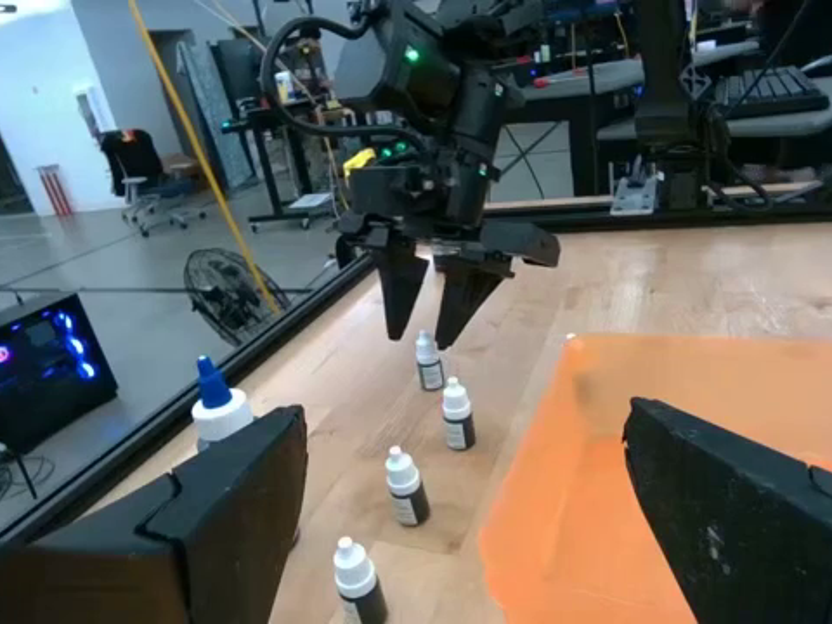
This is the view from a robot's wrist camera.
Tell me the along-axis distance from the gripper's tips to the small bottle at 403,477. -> Around 156 millimeters to go.
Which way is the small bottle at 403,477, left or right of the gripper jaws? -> From what I can see, left.
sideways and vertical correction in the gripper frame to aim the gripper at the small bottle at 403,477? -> Move the gripper 15 millimeters left and 127 millimeters down.
